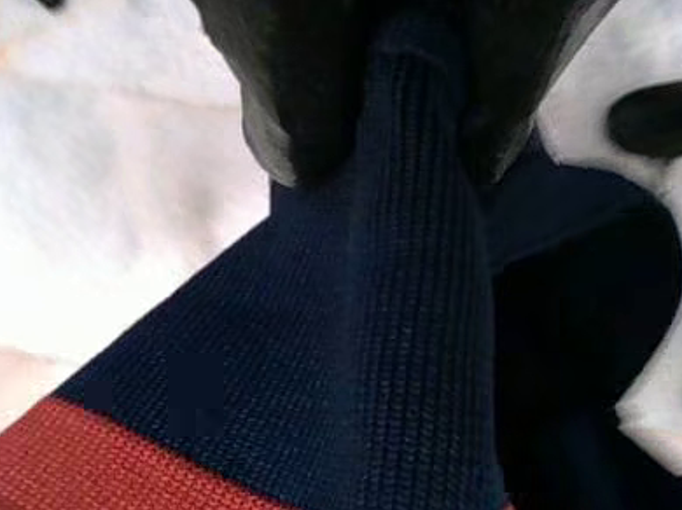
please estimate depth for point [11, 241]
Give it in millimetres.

About 773 mm.

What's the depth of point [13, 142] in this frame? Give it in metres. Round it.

About 0.76 m.

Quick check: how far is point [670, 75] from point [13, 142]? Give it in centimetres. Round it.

About 68 cm.

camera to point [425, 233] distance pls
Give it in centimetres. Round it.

About 7 cm.

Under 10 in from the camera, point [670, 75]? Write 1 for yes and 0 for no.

0

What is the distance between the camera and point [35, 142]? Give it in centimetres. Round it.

About 76 cm.

